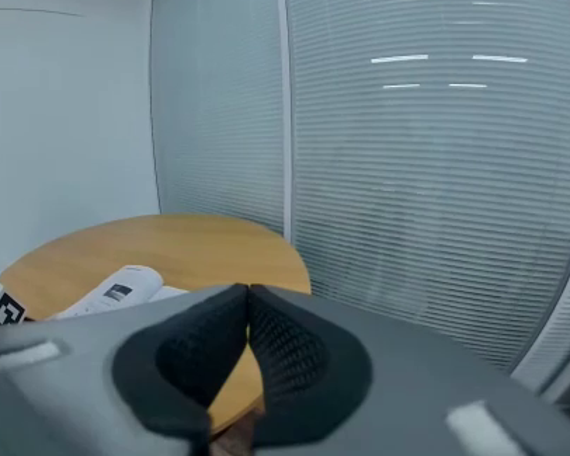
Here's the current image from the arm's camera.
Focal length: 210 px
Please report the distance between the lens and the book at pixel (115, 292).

The distance between the lens and the book at pixel (115, 292) is 38.1 centimetres.

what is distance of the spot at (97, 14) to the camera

Seen from the camera, the spot at (97, 14) lies at a depth of 62.9 centimetres.

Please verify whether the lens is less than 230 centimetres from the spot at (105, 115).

Yes.

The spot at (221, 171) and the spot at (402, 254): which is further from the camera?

Ranking the spot at (221, 171) and the spot at (402, 254) by depth, the farther comes out as the spot at (221, 171).

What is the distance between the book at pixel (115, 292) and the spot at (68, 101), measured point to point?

Measured point to point, the book at pixel (115, 292) and the spot at (68, 101) are 142.9 centimetres apart.

